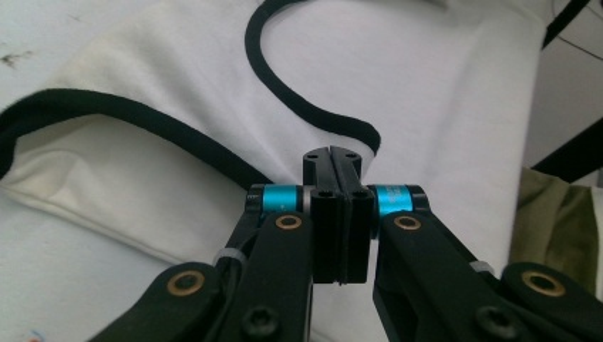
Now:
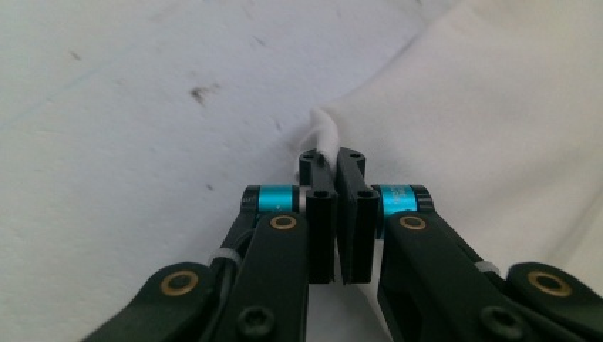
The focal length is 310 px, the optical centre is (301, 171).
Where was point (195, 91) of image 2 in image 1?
[5, 58]
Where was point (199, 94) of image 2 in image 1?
[10, 60]
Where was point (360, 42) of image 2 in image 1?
[169, 15]
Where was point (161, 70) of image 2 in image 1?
out of view
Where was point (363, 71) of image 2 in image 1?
[171, 35]
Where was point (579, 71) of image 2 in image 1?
[348, 27]
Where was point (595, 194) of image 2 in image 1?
[358, 103]
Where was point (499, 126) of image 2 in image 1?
[286, 65]
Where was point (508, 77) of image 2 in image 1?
[293, 33]
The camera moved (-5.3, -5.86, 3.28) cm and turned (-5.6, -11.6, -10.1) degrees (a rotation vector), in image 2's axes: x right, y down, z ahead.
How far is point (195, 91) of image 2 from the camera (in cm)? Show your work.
Match in image 1: (5, 58)
Lens distortion: small
Corrected for the turn = (5, 58) rotated by (5.6, 11.6, 10.1) degrees = (120, 1)
Disparity in y = 1 - 91 = -90 px
Pixels from centre = 1 - 171 = -170 px
Depth = (focal length · move down - pixels from centre · move ahead) / disparity = (310 · (-5.86) - (-170) · 3.28) / (-90) = (-1816.6 - (-557.6)) / (-90) = -1259 / (-90) = 14.0 cm
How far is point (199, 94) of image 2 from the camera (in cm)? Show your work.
Match in image 1: (10, 60)
Lens distortion: small
Corrected for the turn = (10, 60) rotated by (5.6, 11.6, 10.1) degrees = (123, 3)
Disparity in y = 3 - 94 = -91 px
Pixels from centre = 3 - 171 = -168 px
Depth = (focal length · move down - pixels from centre · move ahead) / disparity = (310 · (-5.86) - (-168) · 3.28) / (-91) = (-1816.6 - (-551.04)) / (-91) = -1265.56 / (-91) = 13.9 cm
